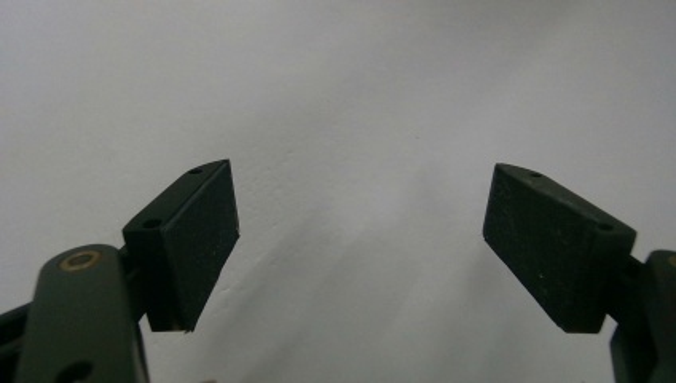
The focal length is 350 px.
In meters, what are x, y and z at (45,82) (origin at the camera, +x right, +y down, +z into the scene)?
(-0.145, -0.054, 0.170)

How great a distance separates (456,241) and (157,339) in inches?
4.41

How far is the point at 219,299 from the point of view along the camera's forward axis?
0.406 ft

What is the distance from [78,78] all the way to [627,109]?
25.8 centimetres

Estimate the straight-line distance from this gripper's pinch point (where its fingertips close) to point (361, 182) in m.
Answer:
0.033

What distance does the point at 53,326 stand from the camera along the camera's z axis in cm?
5.1

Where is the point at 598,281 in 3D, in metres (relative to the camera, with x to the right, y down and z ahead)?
(0.054, 0.019, 0.071)

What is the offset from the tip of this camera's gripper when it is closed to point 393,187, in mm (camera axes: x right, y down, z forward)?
(17, 3, 32)

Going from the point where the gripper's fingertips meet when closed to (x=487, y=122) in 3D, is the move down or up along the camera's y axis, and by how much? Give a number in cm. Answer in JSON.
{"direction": "up", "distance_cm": 2.6}

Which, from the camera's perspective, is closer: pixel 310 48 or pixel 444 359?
pixel 444 359

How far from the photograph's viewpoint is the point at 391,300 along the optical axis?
0.121 metres

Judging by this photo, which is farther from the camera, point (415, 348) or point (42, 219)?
point (42, 219)

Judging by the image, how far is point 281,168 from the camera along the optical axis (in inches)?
5.71

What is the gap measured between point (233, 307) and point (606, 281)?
0.354 ft

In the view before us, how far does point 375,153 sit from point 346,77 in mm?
44

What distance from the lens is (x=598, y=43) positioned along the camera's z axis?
16.8cm

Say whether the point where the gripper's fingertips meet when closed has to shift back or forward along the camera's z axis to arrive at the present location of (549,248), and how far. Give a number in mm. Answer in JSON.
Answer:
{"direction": "back", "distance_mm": 27}

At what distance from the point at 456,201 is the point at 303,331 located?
75 mm

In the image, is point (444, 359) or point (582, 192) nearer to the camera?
point (444, 359)

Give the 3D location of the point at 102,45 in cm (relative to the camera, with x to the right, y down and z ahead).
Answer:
(-12.3, -7.7, 17.9)

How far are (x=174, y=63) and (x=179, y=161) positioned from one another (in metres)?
0.059

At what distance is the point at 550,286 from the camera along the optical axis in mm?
81

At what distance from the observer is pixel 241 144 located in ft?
0.494

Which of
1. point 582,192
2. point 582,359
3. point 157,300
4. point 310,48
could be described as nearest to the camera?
point 157,300

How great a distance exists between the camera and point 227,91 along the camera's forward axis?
163 mm

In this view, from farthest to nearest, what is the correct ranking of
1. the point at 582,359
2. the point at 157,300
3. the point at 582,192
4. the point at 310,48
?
1. the point at 310,48
2. the point at 582,192
3. the point at 582,359
4. the point at 157,300

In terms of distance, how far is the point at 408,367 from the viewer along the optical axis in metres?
0.112
